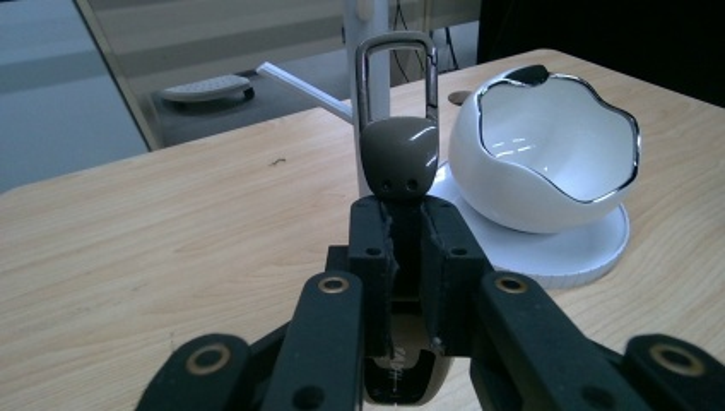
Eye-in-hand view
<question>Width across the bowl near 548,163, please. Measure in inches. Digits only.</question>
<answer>4.9</answer>
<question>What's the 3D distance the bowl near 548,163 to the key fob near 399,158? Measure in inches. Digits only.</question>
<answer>10.5</answer>
